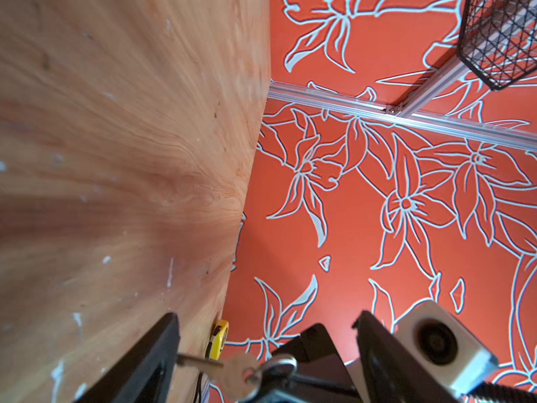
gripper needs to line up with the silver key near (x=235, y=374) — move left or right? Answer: Left
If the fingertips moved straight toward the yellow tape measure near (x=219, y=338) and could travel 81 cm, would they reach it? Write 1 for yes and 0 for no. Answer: 1
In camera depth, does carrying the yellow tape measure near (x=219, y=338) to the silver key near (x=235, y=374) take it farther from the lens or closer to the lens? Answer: Closer
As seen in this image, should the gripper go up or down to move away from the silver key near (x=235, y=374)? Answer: Up
